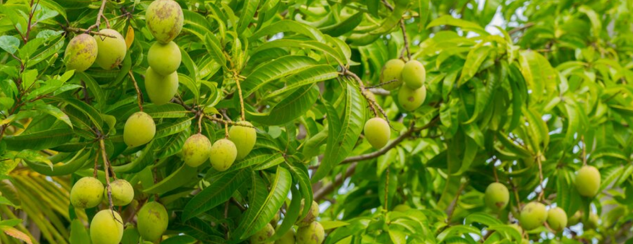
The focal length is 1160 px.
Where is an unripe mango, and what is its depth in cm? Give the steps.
Pixel: (110, 49)
Endpoints: (109, 69), (111, 29)
Size in pixels = √((111 - 109)² + (69 - 29)²) = 40 px
Real size ≈ 8.5 cm
Depth = focal length × real size / size in pixels = 1160 × 8.5 / 40 = 246.5 cm
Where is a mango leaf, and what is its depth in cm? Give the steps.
Pixel: (342, 130)
Endpoints: (317, 180), (357, 90)
Size in pixels = √((357 - 317)² + (180 - 90)²) = 98 px
Real size ≈ 23.6 cm
Depth = focal length × real size / size in pixels = 1160 × 23.6 / 98 = 279.3 cm
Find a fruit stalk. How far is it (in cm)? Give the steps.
Pixel: (107, 177)
Endpoints: (102, 138), (116, 220)
Size in pixels = √((116 - 102)² + (220 - 138)²) = 83 px
Real size ≈ 17.4 cm
Depth = focal length × real size / size in pixels = 1160 × 17.4 / 83 = 243.2 cm
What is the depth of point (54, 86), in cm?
239.0
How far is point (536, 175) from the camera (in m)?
3.93
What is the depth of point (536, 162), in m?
3.82
